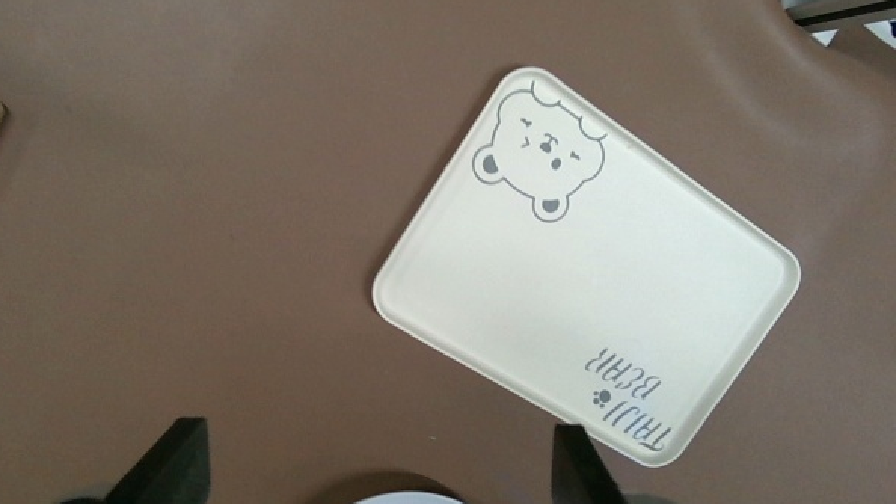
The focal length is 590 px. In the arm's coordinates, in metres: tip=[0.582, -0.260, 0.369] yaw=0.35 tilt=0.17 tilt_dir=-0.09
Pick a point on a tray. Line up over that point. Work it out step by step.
Tray: at (566, 264)
Where the gripper would land: (345, 239)
Error right in the picture: about 0.211 m
Error up in the picture: about -0.033 m
Picture right, in the arm's axes = (cos(yaw), sin(yaw)) = (cos(0.35), sin(0.35)) = (0.939, 0.343)
Picture up, in the arm's axes = (-sin(yaw), cos(yaw)) = (-0.343, 0.939)
Move = error right * picture right + error up * picture up = 0.211 * (0.939, 0.343) + (-0.033) * (-0.343, 0.939) = (0.209, 0.041) m
Target = tip + move = (0.582, -0.260) + (0.209, 0.041) = (0.791, -0.219) m
Distance to move = sqrt(0.209^2 + 0.041^2) = 0.213 m
Lined up to begin with (within 0.02 m)? 0.213 >= 0.02, so no
